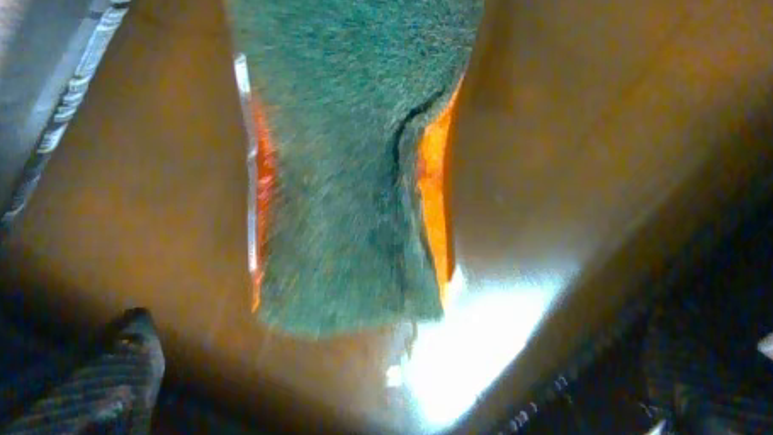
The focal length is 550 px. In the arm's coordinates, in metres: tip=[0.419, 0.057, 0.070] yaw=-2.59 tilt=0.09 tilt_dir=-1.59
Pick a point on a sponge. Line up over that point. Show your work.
Sponge: pixel (354, 157)
Going straight down, the gripper lands at: (393, 201)
Gap right in the image ≈ -0.010 m
Gap up in the image ≈ 0.012 m
Image right, in the arm's axes = (cos(yaw), sin(yaw)) = (cos(-2.59), sin(-2.59)) = (-0.852, -0.524)
Image up, in the arm's axes = (-sin(yaw), cos(yaw)) = (0.524, -0.852)
Move = gap right × image right + gap up × image up = -0.010 × (-0.852, -0.524) + 0.012 × (0.524, -0.852) = (0.015, -0.005) m
Goal = tip + move = (0.419, 0.057) + (0.015, -0.005) = (0.434, 0.052) m
Length of the move = √(0.015² + (-0.005)²) = 0.016 m
Lined up before the move (within 0.02 m)? 0.016 < 0.02, so yes
